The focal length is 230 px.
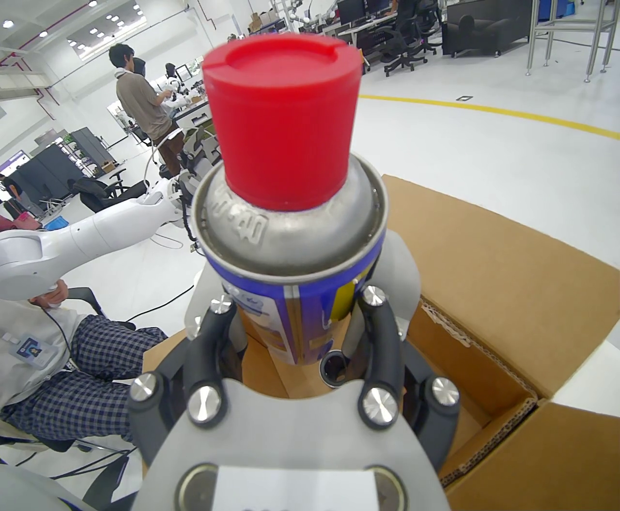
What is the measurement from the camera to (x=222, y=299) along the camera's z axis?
0.295 feet

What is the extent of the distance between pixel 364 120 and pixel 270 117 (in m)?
3.056

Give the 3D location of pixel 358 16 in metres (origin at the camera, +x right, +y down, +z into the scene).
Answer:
(0.982, -3.813, 3.520)

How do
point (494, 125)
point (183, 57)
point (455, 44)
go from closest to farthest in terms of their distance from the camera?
point (494, 125)
point (455, 44)
point (183, 57)

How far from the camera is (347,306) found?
92mm

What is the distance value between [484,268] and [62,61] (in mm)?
7725

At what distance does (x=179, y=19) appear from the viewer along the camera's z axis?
4.666 meters

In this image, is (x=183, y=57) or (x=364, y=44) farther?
(x=183, y=57)

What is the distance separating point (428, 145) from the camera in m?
1.873

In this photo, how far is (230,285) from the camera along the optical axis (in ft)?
0.240

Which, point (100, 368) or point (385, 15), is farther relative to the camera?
point (385, 15)

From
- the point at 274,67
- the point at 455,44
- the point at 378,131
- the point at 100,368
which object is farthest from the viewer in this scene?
the point at 455,44

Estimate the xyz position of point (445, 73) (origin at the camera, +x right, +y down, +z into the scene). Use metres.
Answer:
(1.893, -2.242, 2.762)

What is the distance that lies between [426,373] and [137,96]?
303.2 centimetres

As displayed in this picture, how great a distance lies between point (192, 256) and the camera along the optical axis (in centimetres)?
189.1

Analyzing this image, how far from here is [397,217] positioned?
31.3 centimetres

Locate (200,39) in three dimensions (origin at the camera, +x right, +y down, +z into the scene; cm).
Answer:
(-224.4, -473.1, 493.7)

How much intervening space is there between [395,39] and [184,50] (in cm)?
455.1

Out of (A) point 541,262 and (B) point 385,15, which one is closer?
(A) point 541,262

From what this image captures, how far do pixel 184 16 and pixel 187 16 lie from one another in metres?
0.072

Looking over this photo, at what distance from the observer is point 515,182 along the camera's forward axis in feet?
4.278

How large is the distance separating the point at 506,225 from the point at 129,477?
3.432 ft

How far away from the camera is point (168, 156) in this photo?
247.3 cm
